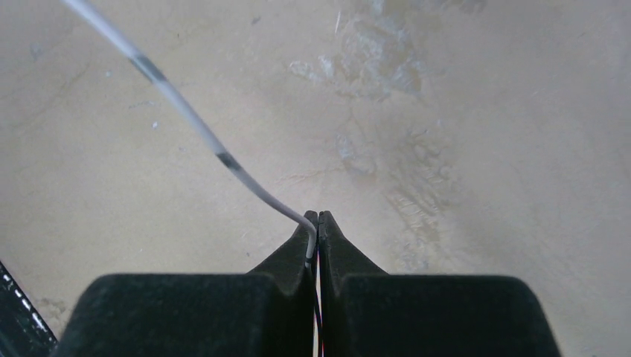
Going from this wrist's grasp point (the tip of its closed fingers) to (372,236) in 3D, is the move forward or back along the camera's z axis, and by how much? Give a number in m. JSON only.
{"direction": "forward", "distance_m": 0.135}

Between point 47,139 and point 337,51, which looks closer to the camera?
point 337,51

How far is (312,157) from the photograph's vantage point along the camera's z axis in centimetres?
28.9

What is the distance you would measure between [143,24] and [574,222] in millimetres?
423

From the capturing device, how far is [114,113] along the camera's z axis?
31.5 centimetres

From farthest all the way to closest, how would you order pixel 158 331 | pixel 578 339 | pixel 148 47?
pixel 148 47 > pixel 578 339 > pixel 158 331

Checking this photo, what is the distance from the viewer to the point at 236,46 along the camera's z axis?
29.5 cm

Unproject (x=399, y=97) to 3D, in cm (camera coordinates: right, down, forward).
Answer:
(6.7, -7.4, 27.7)

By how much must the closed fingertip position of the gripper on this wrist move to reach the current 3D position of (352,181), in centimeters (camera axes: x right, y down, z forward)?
(2.9, -1.8, 13.5)

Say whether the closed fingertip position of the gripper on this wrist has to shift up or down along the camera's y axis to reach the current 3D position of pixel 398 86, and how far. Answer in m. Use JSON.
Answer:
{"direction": "up", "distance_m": 0.098}

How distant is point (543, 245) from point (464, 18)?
199 mm

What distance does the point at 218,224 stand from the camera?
0.997 feet

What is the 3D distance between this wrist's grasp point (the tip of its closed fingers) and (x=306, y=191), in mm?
142

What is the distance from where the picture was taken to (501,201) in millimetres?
268

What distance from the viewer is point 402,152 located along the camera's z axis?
278mm

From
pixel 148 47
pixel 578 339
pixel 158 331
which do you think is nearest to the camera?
pixel 158 331

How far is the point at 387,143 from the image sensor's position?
0.917ft

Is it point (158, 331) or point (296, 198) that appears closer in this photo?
point (158, 331)

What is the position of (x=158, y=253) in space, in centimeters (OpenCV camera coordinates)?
(-15.9, 6.8, 31.4)

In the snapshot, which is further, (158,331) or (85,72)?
(85,72)

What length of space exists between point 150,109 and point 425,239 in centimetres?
28.2

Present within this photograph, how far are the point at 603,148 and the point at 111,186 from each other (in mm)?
440

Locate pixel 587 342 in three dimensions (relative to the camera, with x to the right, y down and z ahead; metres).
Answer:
(0.219, 0.131, 0.263)

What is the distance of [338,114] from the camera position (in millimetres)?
284

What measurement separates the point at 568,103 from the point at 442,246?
0.507 ft

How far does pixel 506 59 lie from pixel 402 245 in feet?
0.582

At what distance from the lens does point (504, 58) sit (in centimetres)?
26.4
